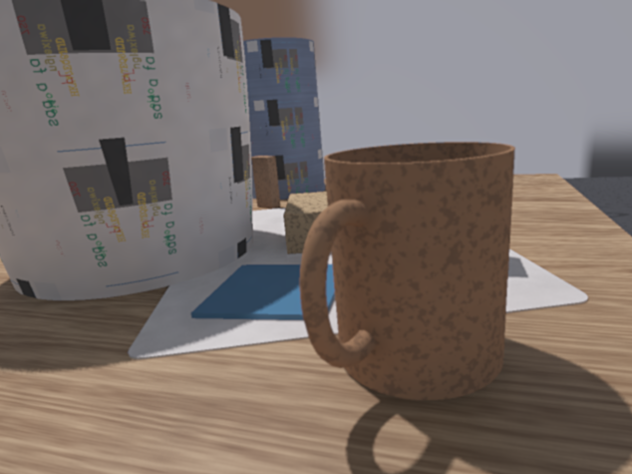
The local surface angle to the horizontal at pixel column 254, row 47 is 90°.
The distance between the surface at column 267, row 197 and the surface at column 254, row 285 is 0.293 meters.
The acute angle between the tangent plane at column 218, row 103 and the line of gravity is 3°.
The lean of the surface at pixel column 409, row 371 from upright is 0°.
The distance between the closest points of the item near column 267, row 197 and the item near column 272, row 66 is 0.036 meters.
